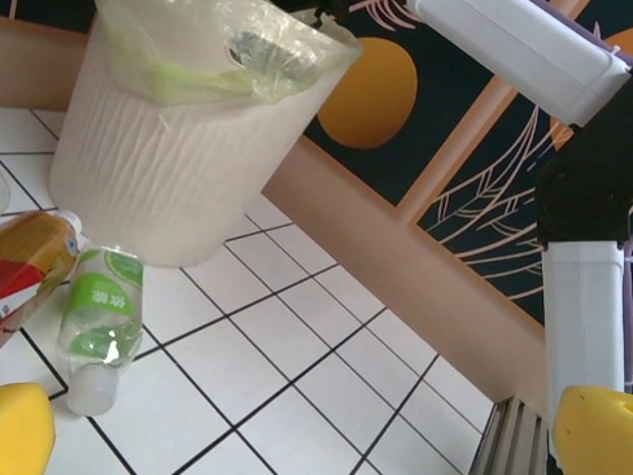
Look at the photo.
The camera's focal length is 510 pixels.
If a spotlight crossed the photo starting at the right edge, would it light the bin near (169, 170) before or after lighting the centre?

After

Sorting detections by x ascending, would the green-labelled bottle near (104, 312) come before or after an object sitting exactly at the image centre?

Before

